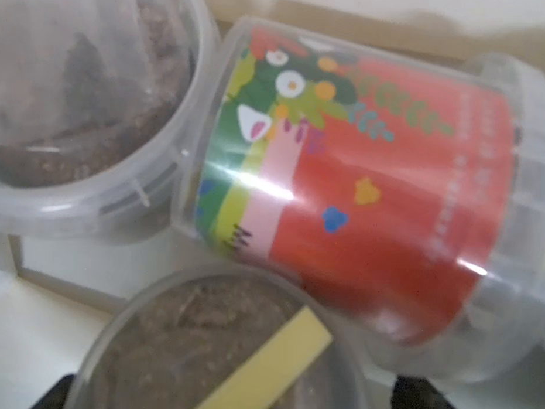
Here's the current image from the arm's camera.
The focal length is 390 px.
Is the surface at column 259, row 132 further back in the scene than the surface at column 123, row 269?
Nope
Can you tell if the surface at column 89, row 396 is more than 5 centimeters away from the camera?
Yep
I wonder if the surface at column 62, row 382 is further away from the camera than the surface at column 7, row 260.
Nope
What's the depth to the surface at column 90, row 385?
That's 7.2 centimeters.
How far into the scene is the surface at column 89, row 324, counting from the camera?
14.8 centimeters.
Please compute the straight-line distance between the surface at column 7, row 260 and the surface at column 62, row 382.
Looks like 9.0 centimeters.
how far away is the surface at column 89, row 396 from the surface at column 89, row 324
They're about 8.6 centimeters apart.
